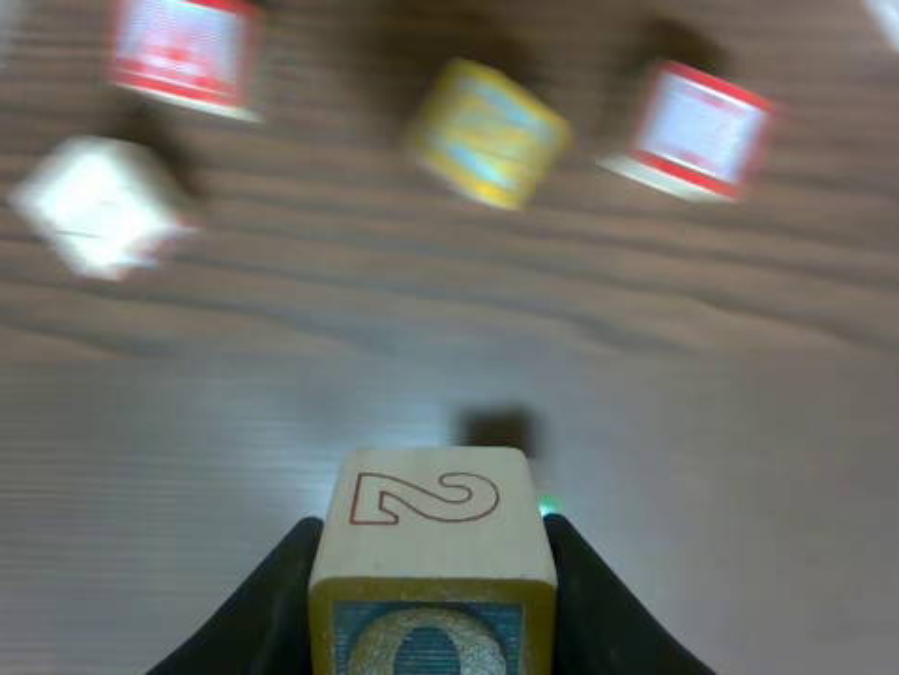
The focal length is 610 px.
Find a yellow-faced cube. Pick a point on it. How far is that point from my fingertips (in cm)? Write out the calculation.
Where the fingertips would meet: at (414, 553), depth: about 9.5 cm
Yellow-faced cube: at (487, 137), depth: about 17.4 cm
Forward = object depth - fingertip depth = 17.4 - 9.5 = 7.9 cm
Right of the fingertips: about 2.0 cm
Down from the fingertips: about -9.1 cm
Total distance = sqrt(forward^2 + right^2 + down^2) = sqrt(7.9^2 + 2.0^2 + (-9.1)^2) = 12.2 cm
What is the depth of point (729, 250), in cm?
21.3
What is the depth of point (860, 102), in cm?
20.3
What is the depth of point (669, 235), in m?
0.211
